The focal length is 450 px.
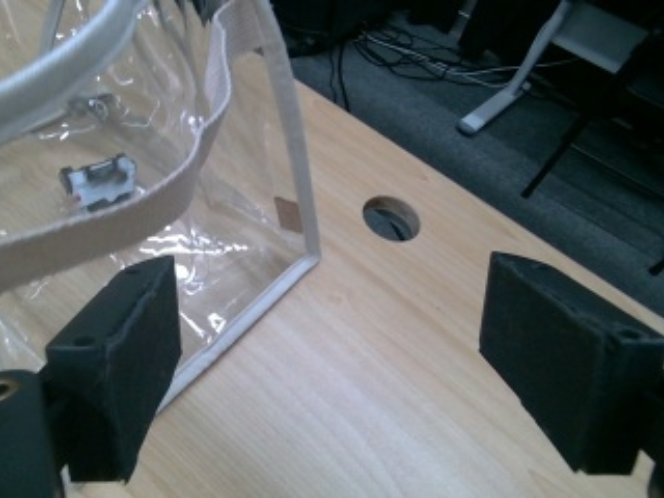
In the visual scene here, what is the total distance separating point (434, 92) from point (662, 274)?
0.95m

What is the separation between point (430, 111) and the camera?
1.66 m

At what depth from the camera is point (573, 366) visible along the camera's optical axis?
76mm

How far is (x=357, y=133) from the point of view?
432 mm

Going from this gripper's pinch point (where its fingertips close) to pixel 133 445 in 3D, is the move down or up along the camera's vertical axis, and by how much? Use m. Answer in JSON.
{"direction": "down", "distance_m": 0.024}

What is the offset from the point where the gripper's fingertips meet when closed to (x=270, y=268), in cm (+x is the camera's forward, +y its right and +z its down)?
(20.3, -4.3, 0.5)

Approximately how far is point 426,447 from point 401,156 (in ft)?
0.84

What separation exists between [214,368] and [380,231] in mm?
181

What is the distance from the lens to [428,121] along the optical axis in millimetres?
1610

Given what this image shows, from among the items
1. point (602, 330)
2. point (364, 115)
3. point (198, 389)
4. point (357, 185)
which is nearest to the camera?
point (602, 330)

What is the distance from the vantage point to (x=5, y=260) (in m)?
0.11

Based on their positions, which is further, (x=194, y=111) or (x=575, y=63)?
(x=575, y=63)

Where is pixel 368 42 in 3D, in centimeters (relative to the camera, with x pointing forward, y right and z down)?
(184.3, 14.3, -83.8)

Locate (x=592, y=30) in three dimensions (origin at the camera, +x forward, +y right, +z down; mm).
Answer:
(1561, 855, -724)

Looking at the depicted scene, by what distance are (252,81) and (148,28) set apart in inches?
5.09

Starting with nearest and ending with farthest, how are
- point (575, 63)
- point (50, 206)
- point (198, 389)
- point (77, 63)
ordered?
1. point (77, 63)
2. point (198, 389)
3. point (50, 206)
4. point (575, 63)

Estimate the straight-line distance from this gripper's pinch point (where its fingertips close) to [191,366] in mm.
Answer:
173

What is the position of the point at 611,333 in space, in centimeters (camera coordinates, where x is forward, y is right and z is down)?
(7.0, 4.1, 1.2)

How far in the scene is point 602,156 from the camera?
5.580ft

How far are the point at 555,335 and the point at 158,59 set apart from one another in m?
0.45

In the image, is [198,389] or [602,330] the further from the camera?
[198,389]

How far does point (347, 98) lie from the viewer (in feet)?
5.21

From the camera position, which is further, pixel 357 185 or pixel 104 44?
pixel 357 185

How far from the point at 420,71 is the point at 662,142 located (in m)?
0.92

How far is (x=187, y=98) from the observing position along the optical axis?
0.41 m

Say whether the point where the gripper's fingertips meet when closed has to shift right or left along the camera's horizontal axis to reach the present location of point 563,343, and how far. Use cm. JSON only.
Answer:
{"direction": "right", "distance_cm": 3.9}

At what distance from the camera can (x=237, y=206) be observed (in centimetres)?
34.1
